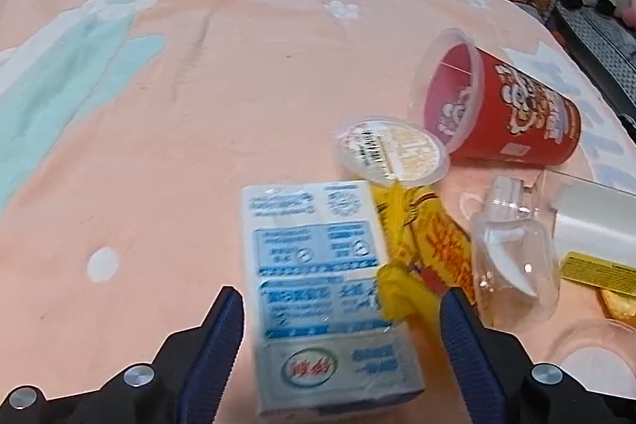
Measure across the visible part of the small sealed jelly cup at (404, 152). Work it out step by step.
True size ≈ 6.7 cm
Edge pixels: (337, 149), (449, 155)
Size in the image = √((449 - 337)² + (155 - 149)²) = 112 px
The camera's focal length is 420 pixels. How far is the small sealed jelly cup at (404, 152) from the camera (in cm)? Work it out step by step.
Distance = focal length × true size / size in the image = 420 × 6.7 / 112 = 25.1 cm
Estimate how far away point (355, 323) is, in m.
0.159
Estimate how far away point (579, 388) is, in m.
0.068
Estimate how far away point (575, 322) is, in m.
0.214
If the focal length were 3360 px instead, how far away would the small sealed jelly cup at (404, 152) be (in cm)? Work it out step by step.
Distance = focal length × true size / size in the image = 3360 × 6.7 / 112 = 201.0 cm
